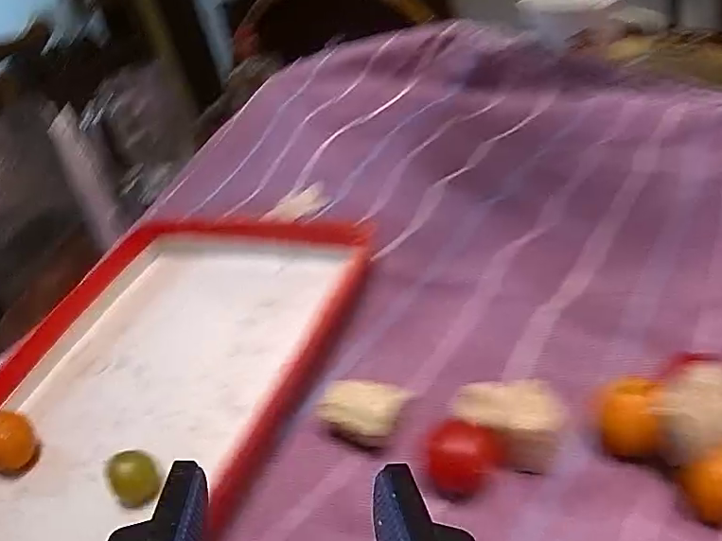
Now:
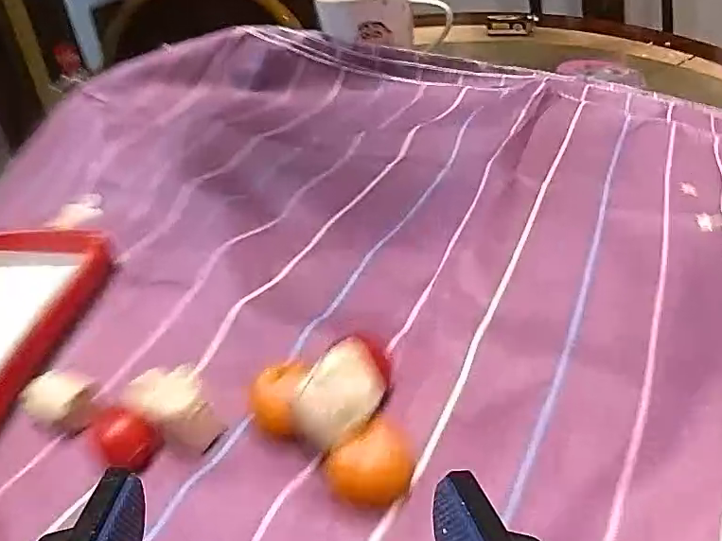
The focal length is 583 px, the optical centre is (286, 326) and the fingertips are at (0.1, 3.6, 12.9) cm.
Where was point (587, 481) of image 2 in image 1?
out of view
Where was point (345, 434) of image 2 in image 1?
[702, 452]
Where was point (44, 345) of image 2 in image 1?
[316, 347]
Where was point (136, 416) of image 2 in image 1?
[476, 430]
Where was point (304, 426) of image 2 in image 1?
[669, 443]
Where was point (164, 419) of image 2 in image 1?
[513, 434]
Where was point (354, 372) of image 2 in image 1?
[721, 388]
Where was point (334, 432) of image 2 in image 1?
[694, 450]
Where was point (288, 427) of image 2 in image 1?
[644, 445]
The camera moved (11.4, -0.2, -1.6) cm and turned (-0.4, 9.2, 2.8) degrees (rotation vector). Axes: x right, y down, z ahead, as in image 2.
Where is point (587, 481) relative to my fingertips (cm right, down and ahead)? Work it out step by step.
Same point in image 1: out of view, so can't triangulate
Estimated depth ≈ 20.3 cm
Right of the camera ≈ 11.9 cm
Down from the camera ≈ 6.1 cm
From the fingertips = (right, down, depth) - fingertips = (11.9, 6.1, 20.3) - (0.1, 3.6, 12.9) = (11.8, 2.5, 7.4) cm
Between the fingers? no
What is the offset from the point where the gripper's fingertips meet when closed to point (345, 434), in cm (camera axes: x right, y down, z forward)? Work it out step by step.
Same point in image 1: (702, 452)
Lens distortion: too large to triangulate
Estimated depth ≈ 21.9 cm
Right of the camera = (x - centre x) * depth / focal length = (345 - 286) * 21.9 / 583 = 2.2 cm
Down from the camera = (y - centre y) * depth / focal length = (434 - 326) * 21.9 / 583 = 4.1 cm
From the fingertips = (right, down, depth) - fingertips = (2.2, 4.1, 21.9) - (0.1, 3.6, 12.9) = (2.1, 0.5, 9.0) cm
Between the fingers? no
